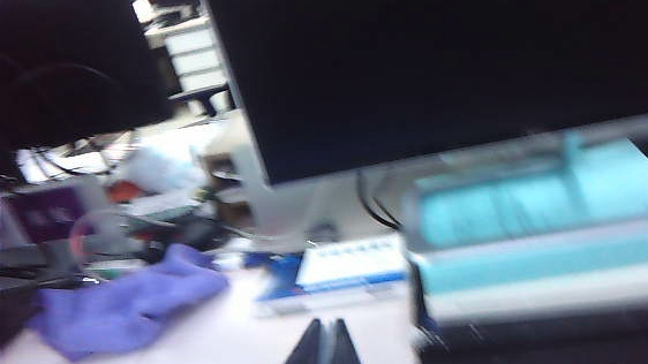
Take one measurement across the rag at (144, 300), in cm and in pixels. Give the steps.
True size ≈ 23.2 cm
Edge pixels: (41, 337), (221, 273)
Apparent size = √((221 − 41)² + (337 − 273)²) = 191 px
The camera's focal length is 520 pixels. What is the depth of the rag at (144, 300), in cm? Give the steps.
Distance from the camera = focal length × true size ÷ apparent size = 520 × 23.2 ÷ 191 = 63.2 cm
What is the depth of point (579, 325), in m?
0.451
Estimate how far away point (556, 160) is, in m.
0.593
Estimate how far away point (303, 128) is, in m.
0.495
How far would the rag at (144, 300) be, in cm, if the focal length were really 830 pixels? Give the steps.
Distance from the camera = focal length × true size ÷ apparent size = 830 × 23.2 ÷ 191 = 100.8 cm
